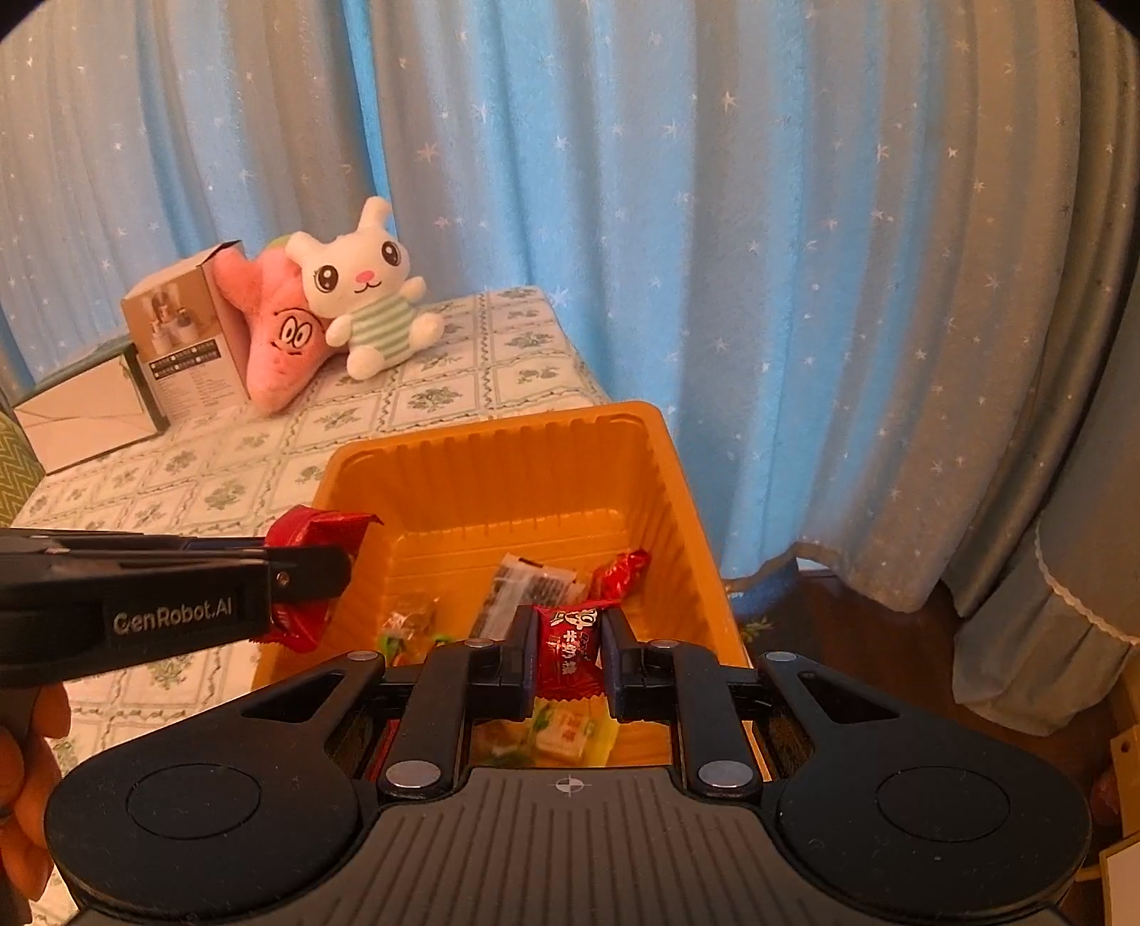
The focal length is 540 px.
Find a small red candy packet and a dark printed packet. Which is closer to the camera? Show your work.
Small red candy packet: at (566, 652), depth ≈ 12.9 cm
Dark printed packet: at (531, 587), depth ≈ 28.9 cm
Comparison: 12.9 < 28.9
Closer to the camera: small red candy packet
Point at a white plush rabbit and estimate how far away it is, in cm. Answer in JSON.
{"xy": [367, 292], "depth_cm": 50.3}
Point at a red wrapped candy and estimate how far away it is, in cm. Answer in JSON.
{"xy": [622, 573], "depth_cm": 29.1}
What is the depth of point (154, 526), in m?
0.398
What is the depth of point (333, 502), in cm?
30.6
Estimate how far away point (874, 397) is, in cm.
86.8
